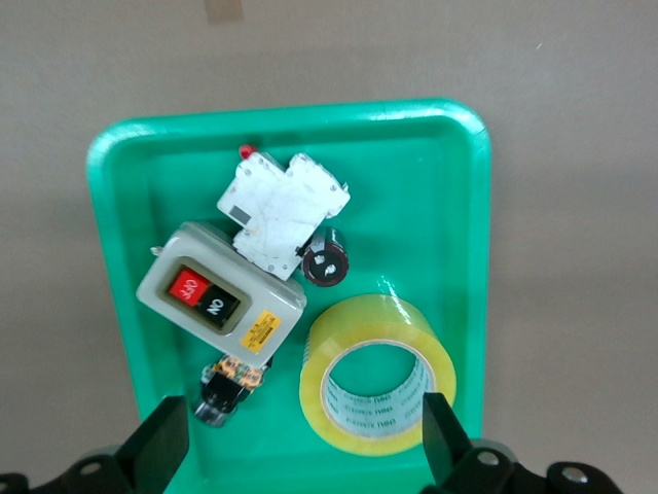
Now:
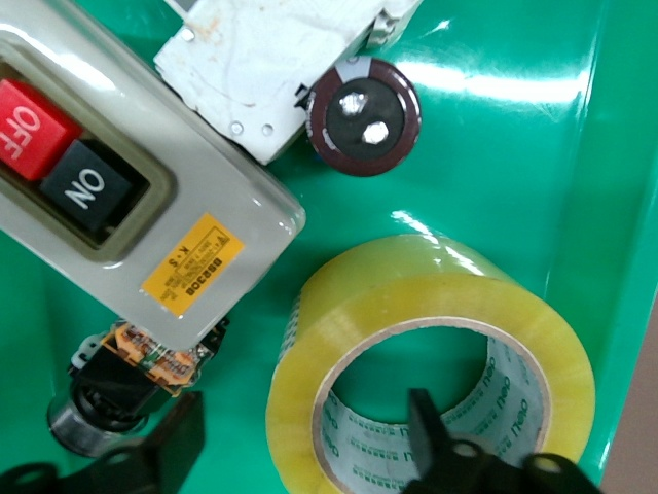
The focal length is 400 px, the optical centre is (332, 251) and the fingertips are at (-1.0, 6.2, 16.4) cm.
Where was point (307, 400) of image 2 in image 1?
[318, 384]
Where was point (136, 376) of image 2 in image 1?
[232, 384]
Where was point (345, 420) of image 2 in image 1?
[342, 396]
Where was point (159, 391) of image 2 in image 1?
[244, 390]
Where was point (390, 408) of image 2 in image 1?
[366, 388]
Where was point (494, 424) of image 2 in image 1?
[417, 393]
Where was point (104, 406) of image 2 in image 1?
[219, 400]
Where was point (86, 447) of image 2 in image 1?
[211, 421]
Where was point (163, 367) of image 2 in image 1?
[246, 378]
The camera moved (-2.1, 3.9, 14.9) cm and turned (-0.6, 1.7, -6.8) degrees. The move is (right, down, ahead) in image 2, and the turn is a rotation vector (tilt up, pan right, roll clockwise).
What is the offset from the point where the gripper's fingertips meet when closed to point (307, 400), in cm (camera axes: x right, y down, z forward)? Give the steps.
Same point in image 1: (318, 384)
Lens distortion: small
With the camera's turn undone = (318, 384) rotated by (0.6, -1.7, 6.8) degrees = (291, 376)
Shift in y = 376 - 400 = -24 px
Pixels from centre = 376 - 251 = 125 px
Depth = (focal length * move down - pixels from centre * move ahead) / shift = (400 * 3.9 - 125 * 14.9) / (-24) = (1560 - 1862.5) / (-24) = -302.5 / (-24) = 12.6 cm
Right of the camera = (x - centre x) * depth / focal length = (307 - 332) * 12.6 / 400 = -0.8 cm
Down from the camera = (y - centre y) * depth / focal length = (400 - 251) * 12.6 / 400 = 4.7 cm
Offset = (right, down, depth) - fingertips = (-0.8, 4.7, 12.6) - (-1.0, 6.2, 16.4) = (0.2, -1.5, -3.8) cm
Is that point where the fingertips would close? no
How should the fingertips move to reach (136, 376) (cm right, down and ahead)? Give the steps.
Same point in image 1: (232, 384)
Lens distortion: small
With the camera's turn undone = (232, 384) rotated by (0.6, -1.7, 6.8) degrees = (205, 367)
Shift in x = 205 - 136 = 69 px
Pixels from centre = 205 - 332 = -127 px
Depth = (focal length * move right - pixels from centre * move ahead) / shift = (400 * (-2.1) - (-127) * 14.9) / 69 = (-840 - (-1892.3)) / 69 = 1052.3 / 69 = 15.3 cm
Right of the camera = (x - centre x) * depth / focal length = (136 - 332) * 15.3 / 400 = -7.5 cm
Down from the camera = (y - centre y) * depth / focal length = (376 - 251) * 15.3 / 400 = 4.8 cm
Offset = (right, down, depth) - fingertips = (-7.5, 4.8, 15.3) - (-1.0, 6.2, 16.4) = (-6.5, -1.4, -1.1) cm
Is that point where the fingertips would close? no
